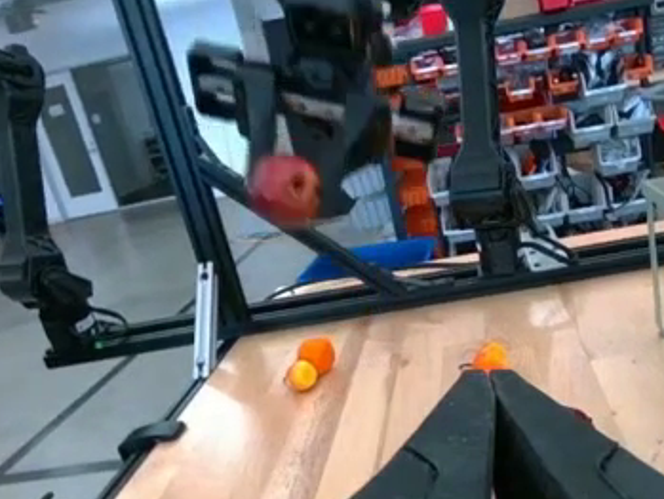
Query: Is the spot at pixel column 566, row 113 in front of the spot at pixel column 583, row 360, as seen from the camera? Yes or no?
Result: No.
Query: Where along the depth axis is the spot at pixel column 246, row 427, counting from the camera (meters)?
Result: 0.608 metres.
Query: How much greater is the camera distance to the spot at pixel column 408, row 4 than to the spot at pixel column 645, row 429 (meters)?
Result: 0.118 metres.
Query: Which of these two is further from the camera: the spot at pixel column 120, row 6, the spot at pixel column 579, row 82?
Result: The spot at pixel column 579, row 82.
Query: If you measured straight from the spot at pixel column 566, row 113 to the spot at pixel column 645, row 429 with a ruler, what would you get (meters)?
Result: 2.060 metres.
